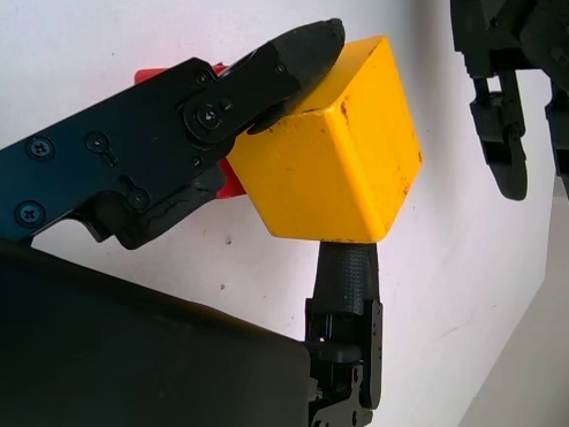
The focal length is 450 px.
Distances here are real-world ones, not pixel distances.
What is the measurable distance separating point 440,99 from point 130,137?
372 mm

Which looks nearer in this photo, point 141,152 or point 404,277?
point 141,152

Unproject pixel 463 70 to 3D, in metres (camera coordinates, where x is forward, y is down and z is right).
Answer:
(0.424, -0.131, 0.164)

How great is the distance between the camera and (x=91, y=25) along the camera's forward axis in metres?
0.174

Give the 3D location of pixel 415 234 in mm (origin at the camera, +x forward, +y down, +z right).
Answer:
(431, 20, 123)

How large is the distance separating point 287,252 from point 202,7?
153mm

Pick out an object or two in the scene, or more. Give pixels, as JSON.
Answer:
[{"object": "red block", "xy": [144, 75]}]

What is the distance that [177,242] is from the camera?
0.751 feet

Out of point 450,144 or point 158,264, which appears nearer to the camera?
point 158,264

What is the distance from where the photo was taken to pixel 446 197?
462 mm

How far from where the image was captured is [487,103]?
0.317 meters

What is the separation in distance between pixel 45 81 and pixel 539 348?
109.1cm

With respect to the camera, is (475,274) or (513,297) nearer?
(475,274)

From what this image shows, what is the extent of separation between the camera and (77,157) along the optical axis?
73 mm

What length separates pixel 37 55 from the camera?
0.162 metres

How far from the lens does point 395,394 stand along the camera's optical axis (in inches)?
19.12

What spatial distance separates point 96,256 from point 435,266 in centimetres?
38.2

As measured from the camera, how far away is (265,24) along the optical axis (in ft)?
0.779
